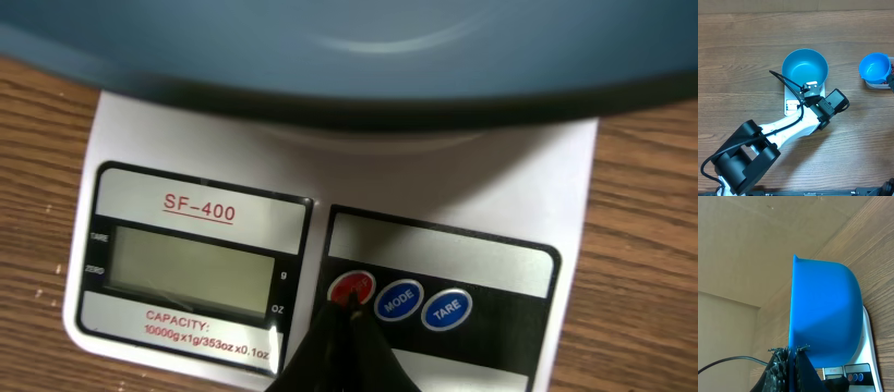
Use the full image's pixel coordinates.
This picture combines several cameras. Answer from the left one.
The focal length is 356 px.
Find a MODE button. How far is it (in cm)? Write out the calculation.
Location: (398, 299)
Edge pixels: (389, 285), (409, 315)
Size in the image = √((409 - 389)² + (315 - 285)²) = 36 px
Physical size ≈ 1.1 cm
Depth = focal length × physical size / size in the image = 356 × 1.1 / 36 = 10.9 cm
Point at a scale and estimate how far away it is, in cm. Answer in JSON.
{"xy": [142, 137], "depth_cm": 10.9}
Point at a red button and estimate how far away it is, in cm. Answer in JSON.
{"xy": [351, 285], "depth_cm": 10.5}
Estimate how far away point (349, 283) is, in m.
0.105
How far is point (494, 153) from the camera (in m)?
0.103
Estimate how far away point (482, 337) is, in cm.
10.3
